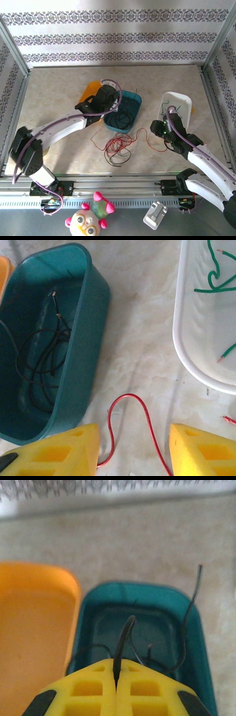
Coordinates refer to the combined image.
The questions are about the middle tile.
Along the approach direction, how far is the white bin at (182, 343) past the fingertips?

2.8 inches.

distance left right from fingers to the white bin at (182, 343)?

Right 1.5 inches.

